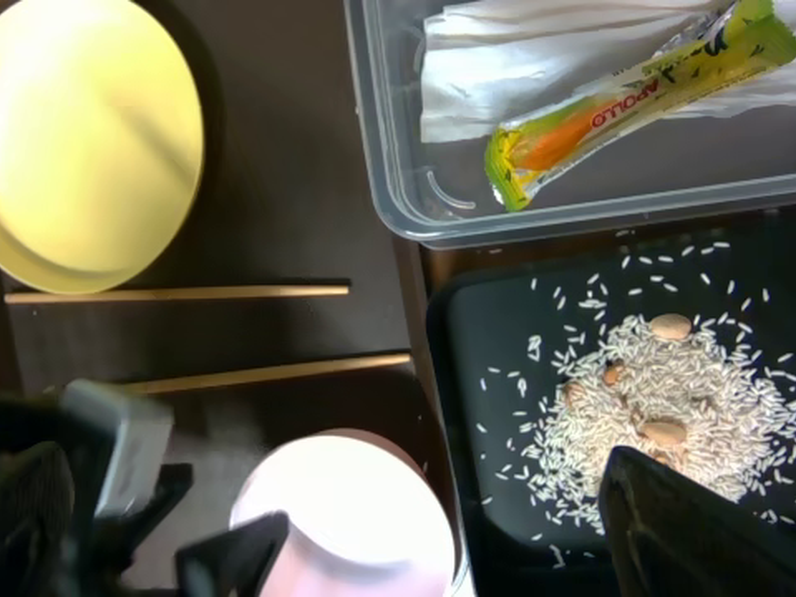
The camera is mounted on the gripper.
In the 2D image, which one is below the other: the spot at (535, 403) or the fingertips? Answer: the fingertips
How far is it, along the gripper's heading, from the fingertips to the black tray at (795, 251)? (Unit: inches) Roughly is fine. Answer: roughly 7 in
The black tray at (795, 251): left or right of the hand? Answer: right
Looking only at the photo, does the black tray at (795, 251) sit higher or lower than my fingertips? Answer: higher
